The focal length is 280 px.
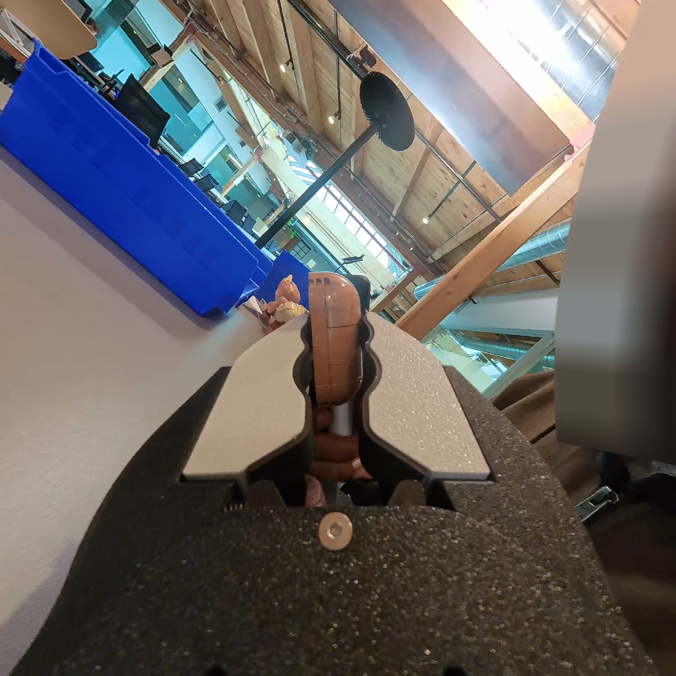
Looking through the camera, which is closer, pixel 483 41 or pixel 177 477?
pixel 177 477

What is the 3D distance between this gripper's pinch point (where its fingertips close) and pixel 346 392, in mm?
38

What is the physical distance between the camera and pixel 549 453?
25.2 cm

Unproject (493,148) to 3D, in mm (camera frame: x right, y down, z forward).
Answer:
(1104, -1344, 2014)

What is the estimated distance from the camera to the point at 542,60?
4.816 ft

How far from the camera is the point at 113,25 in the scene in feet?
15.298

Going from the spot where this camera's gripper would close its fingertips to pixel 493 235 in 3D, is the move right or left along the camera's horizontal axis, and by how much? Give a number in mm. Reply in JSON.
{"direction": "right", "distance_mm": 1010}

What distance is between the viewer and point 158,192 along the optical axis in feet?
1.008

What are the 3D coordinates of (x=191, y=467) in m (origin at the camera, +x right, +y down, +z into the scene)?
(-0.033, 0.029, 0.064)

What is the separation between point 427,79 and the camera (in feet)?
6.511

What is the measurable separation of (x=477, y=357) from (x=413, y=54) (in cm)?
424.5

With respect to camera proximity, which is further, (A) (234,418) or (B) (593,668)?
(A) (234,418)

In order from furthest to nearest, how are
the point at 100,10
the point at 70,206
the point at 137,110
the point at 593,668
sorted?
the point at 100,10
the point at 137,110
the point at 70,206
the point at 593,668

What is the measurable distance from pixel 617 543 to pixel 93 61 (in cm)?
708.2

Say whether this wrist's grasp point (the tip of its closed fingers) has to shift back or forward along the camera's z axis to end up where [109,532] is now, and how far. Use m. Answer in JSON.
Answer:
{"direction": "back", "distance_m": 0.091}

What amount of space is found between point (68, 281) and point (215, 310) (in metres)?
0.204

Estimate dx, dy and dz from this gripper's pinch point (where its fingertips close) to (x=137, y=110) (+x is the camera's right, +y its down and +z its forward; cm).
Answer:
(-173.8, -196.1, 231.1)

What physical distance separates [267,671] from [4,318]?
21.1cm

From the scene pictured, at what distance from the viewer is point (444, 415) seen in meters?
0.076

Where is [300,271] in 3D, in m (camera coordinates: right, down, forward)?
(-0.124, -0.221, 0.938)

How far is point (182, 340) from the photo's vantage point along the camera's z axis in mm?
280

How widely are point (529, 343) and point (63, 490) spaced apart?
473.1 centimetres

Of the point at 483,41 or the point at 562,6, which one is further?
the point at 483,41

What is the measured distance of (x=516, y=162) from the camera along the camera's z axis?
6.580 ft

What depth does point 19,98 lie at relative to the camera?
27.6 centimetres

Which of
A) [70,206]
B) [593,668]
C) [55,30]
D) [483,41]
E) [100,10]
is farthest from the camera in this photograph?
[100,10]

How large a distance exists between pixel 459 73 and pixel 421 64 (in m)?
0.271
